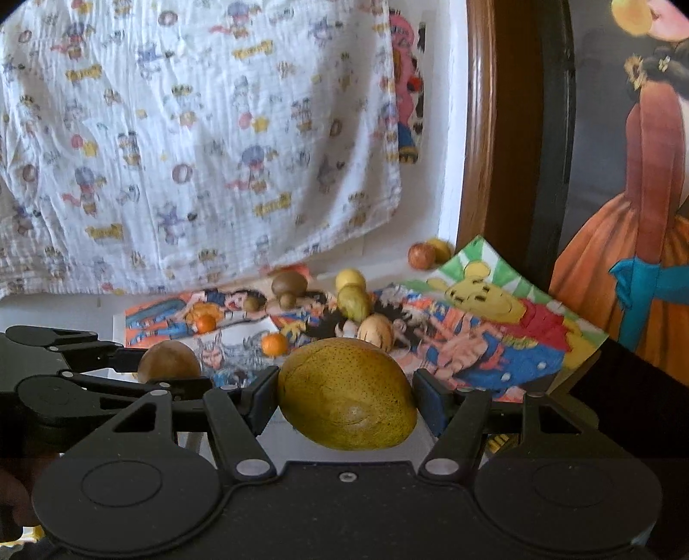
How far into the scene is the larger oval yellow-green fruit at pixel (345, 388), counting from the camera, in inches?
4.4
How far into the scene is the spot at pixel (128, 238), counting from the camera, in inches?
17.6
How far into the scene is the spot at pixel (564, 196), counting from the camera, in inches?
25.5
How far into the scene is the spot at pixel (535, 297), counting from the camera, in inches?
22.8
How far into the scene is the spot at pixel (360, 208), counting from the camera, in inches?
24.7
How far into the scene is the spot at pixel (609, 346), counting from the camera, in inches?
23.4
